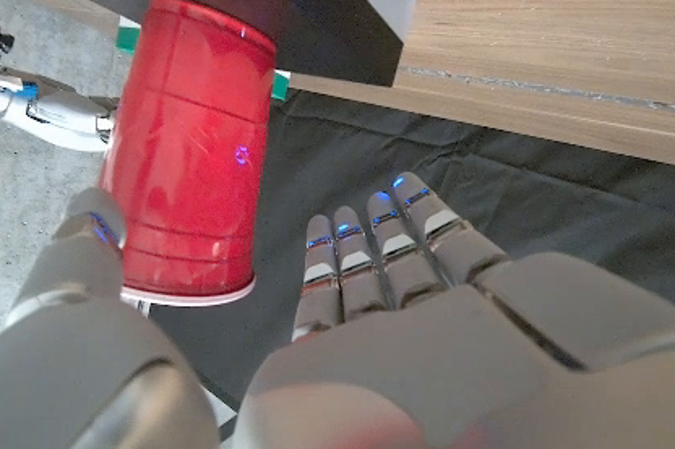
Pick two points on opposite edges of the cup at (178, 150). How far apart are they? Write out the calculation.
Real size ≈ 6.8 cm
Edge pixels: (113, 144), (263, 159)
Apparent size = √((263 - 113)² + (159 - 144)²) = 151 px
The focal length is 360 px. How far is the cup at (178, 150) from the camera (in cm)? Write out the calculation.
Distance = focal length · real size / apparent size = 360 · 6.8 / 151 = 16.2 cm
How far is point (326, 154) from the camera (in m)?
0.837
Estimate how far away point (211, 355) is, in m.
1.059
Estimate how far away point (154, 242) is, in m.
0.160
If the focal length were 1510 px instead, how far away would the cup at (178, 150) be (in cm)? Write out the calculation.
Distance = focal length · real size / apparent size = 1510 · 6.8 / 151 = 68.0 cm
